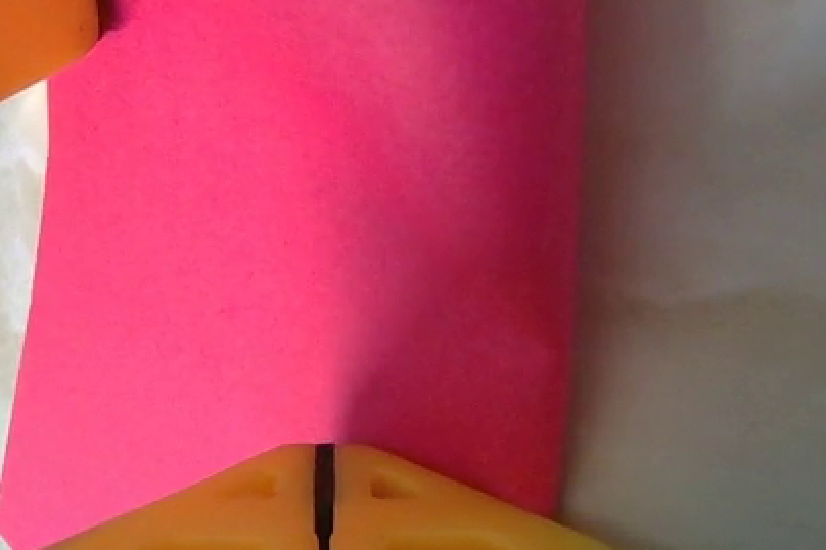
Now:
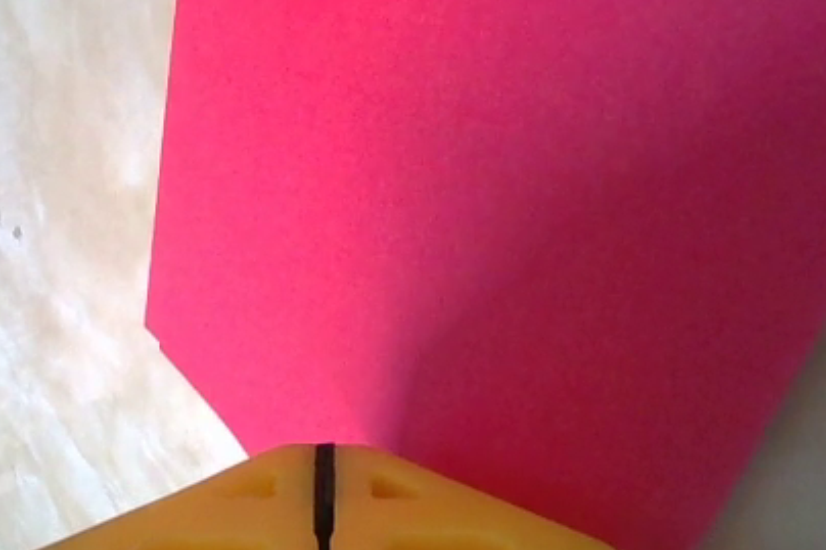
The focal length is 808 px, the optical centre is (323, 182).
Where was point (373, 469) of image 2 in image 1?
on the gripper
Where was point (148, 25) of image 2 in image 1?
[19, 202]
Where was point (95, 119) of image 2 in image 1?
out of view
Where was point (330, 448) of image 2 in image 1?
on the gripper
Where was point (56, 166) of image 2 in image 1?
out of view
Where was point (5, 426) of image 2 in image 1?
out of view
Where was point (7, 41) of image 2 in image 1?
out of view
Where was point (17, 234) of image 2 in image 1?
out of view
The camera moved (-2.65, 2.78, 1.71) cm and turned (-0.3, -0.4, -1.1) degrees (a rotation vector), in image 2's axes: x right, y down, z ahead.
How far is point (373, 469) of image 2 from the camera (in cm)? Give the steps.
Match in image 1: it moves with the camera, so can't triangulate
Depth by eye ≈ 8.2 cm
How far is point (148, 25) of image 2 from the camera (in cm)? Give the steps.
Match in image 1: (19, 202)
Lens distortion: small
Corrected for the turn = (19, 202) rotated by (0.3, 0.4, 1.1) degrees = (25, 192)
Shift in y = 192 − 25 = 167 px
Pixels from centre = 192 − 182 = 10 px
Depth = (focal length × move down − pixels from centre × move ahead) ÷ shift = (808 × 2.78 − 10 × 1.71) ÷ 167 = (2246.24 − 17.1) ÷ 167 = 2229.14 ÷ 167 = 13.3 cm
